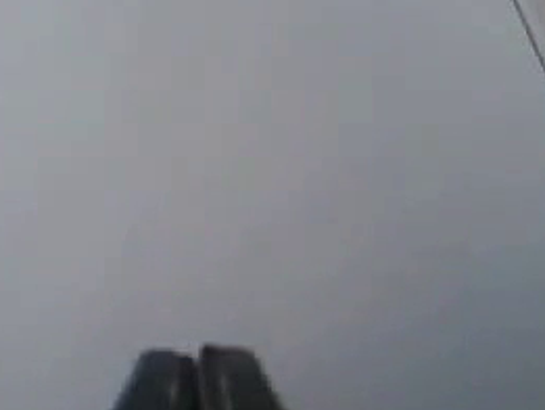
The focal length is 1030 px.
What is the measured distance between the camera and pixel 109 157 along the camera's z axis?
26.84 inches

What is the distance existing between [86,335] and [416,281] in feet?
0.73

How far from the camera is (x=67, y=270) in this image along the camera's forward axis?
26.34 inches

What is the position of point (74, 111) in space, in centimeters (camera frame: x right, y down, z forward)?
(-13.3, -6.2, 68.2)

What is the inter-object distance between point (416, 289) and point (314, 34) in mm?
187

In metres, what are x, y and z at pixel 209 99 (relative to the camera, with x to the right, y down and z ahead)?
(-0.043, -0.072, 0.697)

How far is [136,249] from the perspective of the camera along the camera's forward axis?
2.222 feet

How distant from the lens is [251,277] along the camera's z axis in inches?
27.00

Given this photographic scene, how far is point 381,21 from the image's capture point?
28.42 inches

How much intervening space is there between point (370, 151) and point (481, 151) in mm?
78

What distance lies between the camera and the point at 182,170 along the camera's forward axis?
0.69 meters

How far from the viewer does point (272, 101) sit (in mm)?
703

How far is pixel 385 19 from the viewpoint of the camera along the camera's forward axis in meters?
0.72

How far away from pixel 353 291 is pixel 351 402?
72 mm

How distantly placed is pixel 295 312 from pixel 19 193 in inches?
7.82

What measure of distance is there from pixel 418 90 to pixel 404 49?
0.03 m

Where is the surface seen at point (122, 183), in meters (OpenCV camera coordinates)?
(-0.100, -0.015, 0.681)

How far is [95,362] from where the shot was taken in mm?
665
